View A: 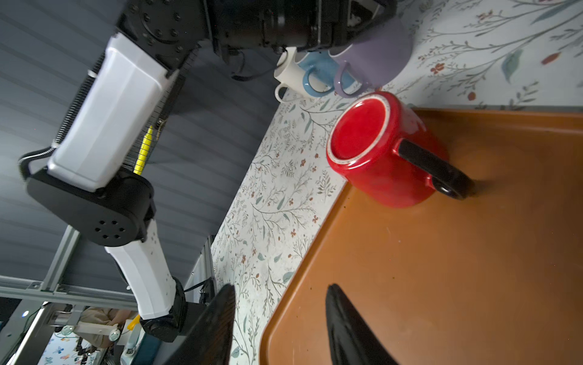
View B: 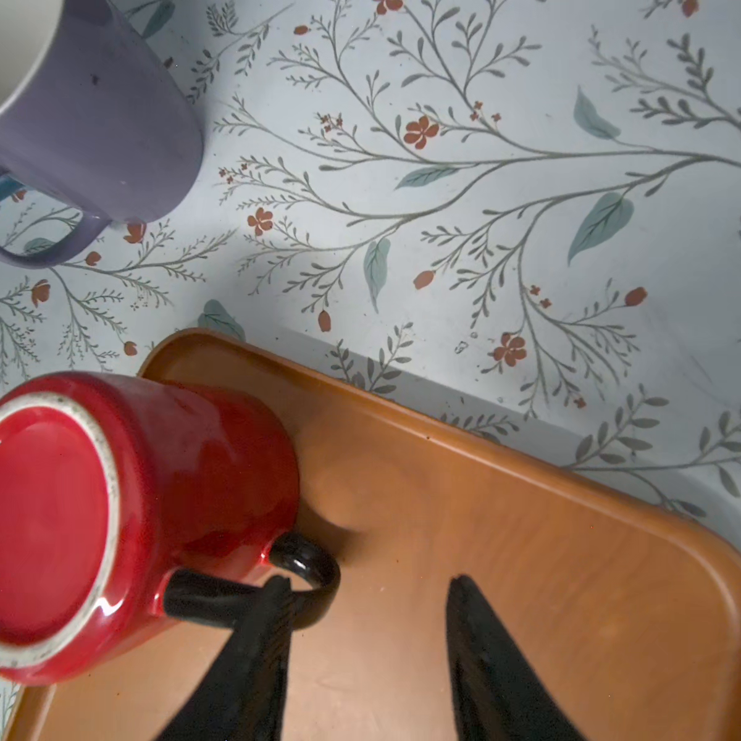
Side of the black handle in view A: right.
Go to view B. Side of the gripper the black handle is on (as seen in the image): left
